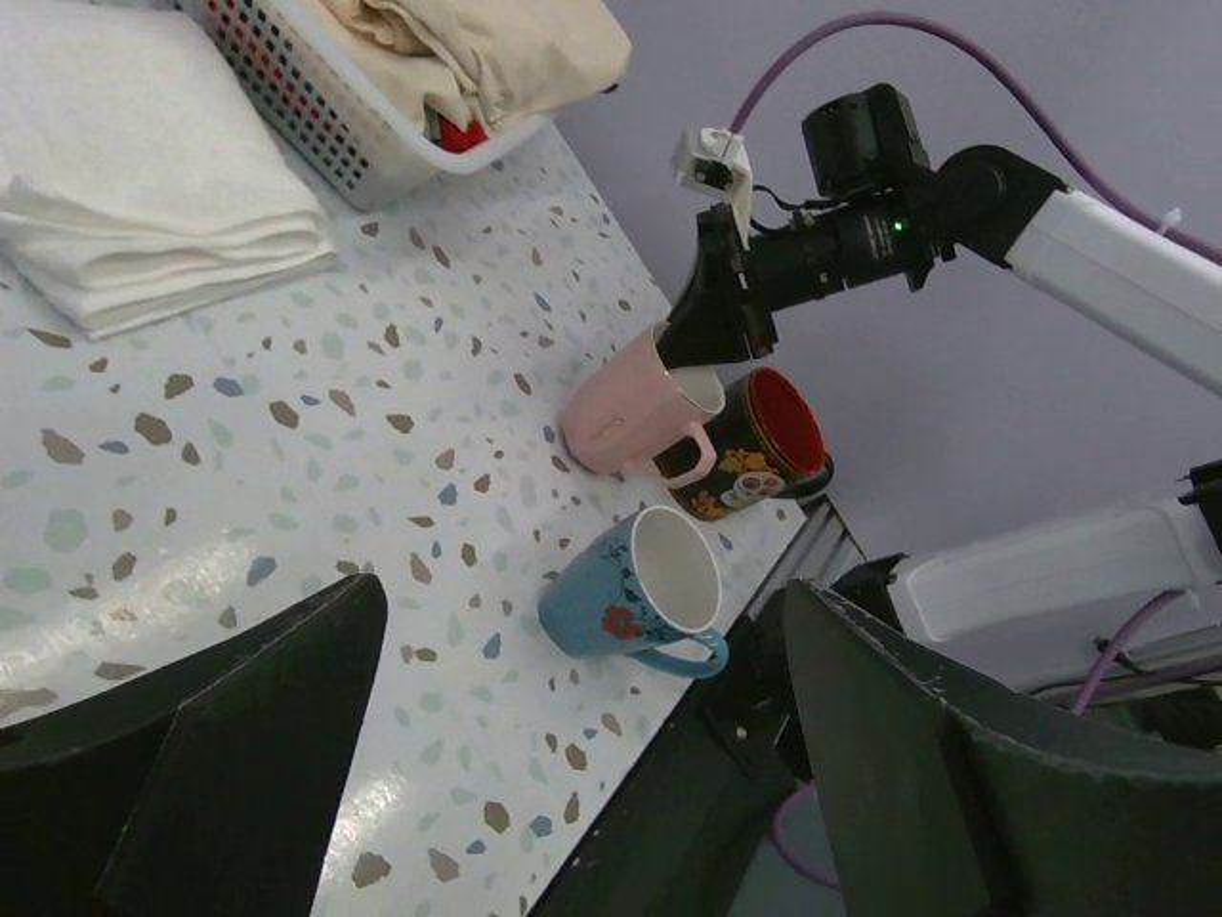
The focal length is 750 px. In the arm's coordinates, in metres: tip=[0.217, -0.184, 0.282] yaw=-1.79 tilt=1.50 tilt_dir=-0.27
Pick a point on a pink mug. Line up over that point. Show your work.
Pink mug: at (634, 409)
Going straight down, the gripper lands at: (173, 813)
Error right in the image ≈ 0.200 m
Error up in the image ≈ 0.293 m
Image right, in the arm's axes = (cos(yaw), sin(yaw)) = (cos(-1.79), sin(-1.79)) = (-0.217, -0.976)
Image up, in the arm's axes = (-sin(yaw), cos(yaw)) = (0.976, -0.217)
Move = error right × image right + error up × image up = 0.200 × (-0.217, -0.976) + 0.293 × (0.976, -0.217) = (0.243, -0.259) m
New position = tip + move = (0.217, -0.184) + (0.243, -0.259) = (0.460, -0.443) m
Distance to move = √(0.243² + (-0.259)²) = 0.355 m
Lined up already (within 0.02 m)? 0.355 ≥ 0.02, so no
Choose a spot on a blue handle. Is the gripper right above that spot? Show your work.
Blue handle: at (676, 667)
Going straight down, the gripper lands at: (173, 813)
Error right in the image ≈ 0.267 m
Error up in the image ≈ 0.123 m
Image right, in the arm's axes = (cos(yaw), sin(yaw)) = (cos(-1.79), sin(-1.79)) = (-0.217, -0.976)
Image up, in the arm's axes = (-sin(yaw), cos(yaw)) = (0.976, -0.217)
Move = error right × image right + error up × image up = 0.267 × (-0.217, -0.976) + 0.123 × (0.976, -0.217) = (0.062, -0.287) m
New position = tip + move = (0.217, -0.184) + (0.062, -0.287) = (0.279, -0.471) m
Distance to move = √(0.062² + (-0.287)²) = 0.294 m
Lined up (within 0.02 m)? 0.294 ≥ 0.02, so no
